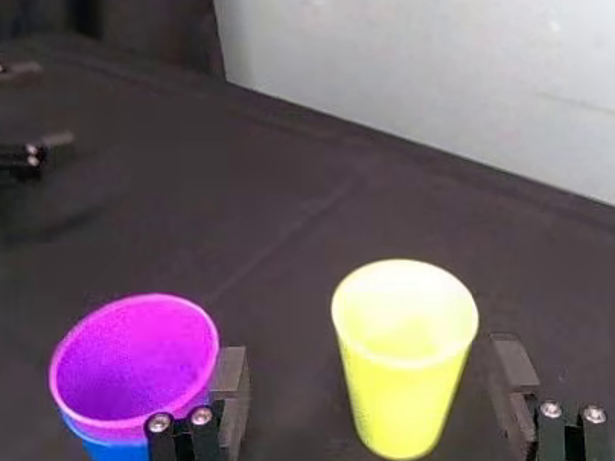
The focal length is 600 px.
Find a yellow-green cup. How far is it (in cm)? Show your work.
Location: (405, 315)
Endpoints: (393, 261), (433, 447)
Span in pixels = sqrt((433 - 393)^2 + (447 - 261)^2) = 190 px
True span ≈ 9.4 cm
Depth = focal length * true span / span in pixels = 600 * 9.4 / 190 = 29.7 cm
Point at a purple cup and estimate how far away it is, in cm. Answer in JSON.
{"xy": [137, 359], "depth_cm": 26.7}
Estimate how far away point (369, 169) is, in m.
0.514
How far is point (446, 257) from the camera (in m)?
0.418
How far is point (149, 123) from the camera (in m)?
0.597
